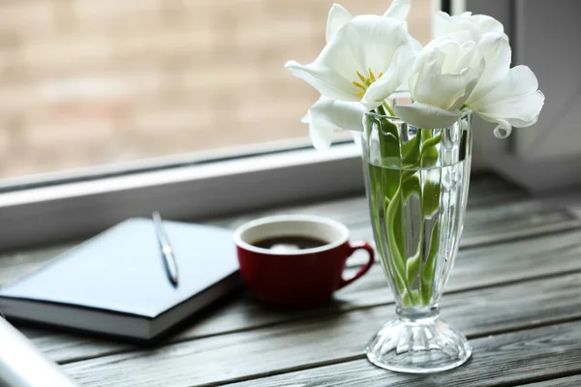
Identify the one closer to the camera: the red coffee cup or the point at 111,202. red coffee cup
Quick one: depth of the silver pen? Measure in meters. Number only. 1.109
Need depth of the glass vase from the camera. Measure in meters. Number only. 0.930
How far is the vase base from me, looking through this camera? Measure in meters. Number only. 0.959
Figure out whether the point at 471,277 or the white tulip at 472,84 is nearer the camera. white tulip at 472,84
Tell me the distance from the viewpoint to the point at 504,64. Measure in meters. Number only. 0.869
